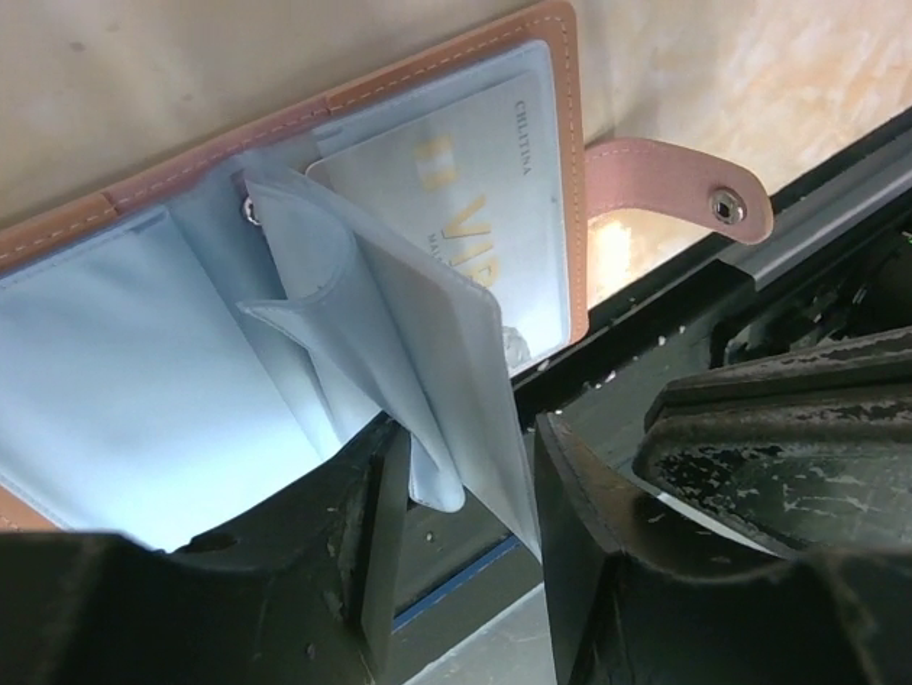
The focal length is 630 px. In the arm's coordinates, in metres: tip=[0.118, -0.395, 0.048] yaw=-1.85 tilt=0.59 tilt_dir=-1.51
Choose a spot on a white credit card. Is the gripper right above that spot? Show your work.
White credit card: pixel (455, 177)
Where the gripper would land: (402, 352)
Gap right in the image ≈ 0.017 m
Gap up in the image ≈ 0.047 m
Image right, in the arm's axes = (cos(yaw), sin(yaw)) = (cos(-1.85), sin(-1.85)) = (-0.276, -0.961)
Image up, in the arm's axes = (-sin(yaw), cos(yaw)) = (0.961, -0.276)
Move = gap right × image right + gap up × image up = 0.017 × (-0.276, -0.961) + 0.047 × (0.961, -0.276) = (0.040, -0.029) m
Goal = tip + move = (0.118, -0.395) + (0.040, -0.029) = (0.158, -0.424) m
Distance to move = √(0.040² + (-0.029)²) = 0.049 m
Lined up (within 0.02 m)? 0.049 ≥ 0.02, so no
